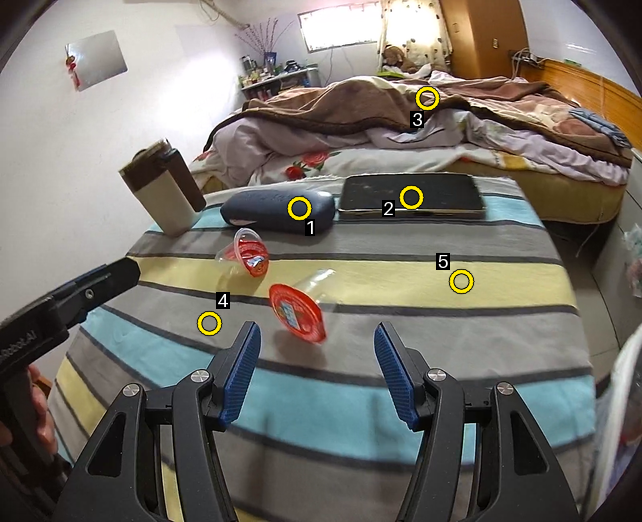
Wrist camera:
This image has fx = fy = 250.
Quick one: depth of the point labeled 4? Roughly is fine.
Approximately 20 centimeters
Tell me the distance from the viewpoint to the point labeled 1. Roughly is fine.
Approximately 24 centimeters
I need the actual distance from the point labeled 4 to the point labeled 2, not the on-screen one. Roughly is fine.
Approximately 23 centimeters
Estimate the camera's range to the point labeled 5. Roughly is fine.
Approximately 16 centimeters
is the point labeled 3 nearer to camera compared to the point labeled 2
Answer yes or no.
No
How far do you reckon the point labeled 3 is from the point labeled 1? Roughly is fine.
Approximately 70 centimeters
